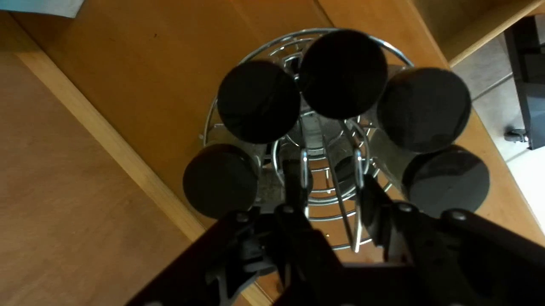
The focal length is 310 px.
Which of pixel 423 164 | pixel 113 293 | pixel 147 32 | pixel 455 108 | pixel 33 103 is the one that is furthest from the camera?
pixel 147 32

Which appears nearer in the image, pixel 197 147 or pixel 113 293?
pixel 113 293

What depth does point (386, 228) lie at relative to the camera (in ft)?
0.447

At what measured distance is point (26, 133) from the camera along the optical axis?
1.036 feet

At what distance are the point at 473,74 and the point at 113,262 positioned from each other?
1.313 meters

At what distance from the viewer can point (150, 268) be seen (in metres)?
0.347

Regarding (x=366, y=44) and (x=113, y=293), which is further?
(x=113, y=293)

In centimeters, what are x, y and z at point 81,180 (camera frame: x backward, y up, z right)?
(-33.7, -2.7, -20.8)

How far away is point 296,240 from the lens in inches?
3.90

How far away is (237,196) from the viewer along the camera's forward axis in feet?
0.553

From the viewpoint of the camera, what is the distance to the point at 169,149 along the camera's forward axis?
1.421ft

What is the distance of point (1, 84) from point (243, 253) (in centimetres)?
36.0

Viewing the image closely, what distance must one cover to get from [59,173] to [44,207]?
0.148 feet

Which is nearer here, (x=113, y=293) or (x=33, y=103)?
(x=113, y=293)

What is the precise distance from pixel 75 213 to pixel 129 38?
8.65 inches

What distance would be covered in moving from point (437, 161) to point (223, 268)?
0.388ft

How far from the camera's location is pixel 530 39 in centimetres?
97.3

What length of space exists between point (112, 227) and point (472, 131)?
43.7 cm

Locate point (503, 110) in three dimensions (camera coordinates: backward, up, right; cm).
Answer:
(-119.9, 17.2, 87.7)

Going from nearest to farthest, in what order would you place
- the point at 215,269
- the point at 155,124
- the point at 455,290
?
the point at 455,290, the point at 215,269, the point at 155,124

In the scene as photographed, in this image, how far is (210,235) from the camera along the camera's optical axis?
0.110 meters

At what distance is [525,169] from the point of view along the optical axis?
50.09 inches

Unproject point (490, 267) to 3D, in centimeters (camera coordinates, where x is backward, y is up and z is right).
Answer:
(-10.8, -3.9, 7.5)
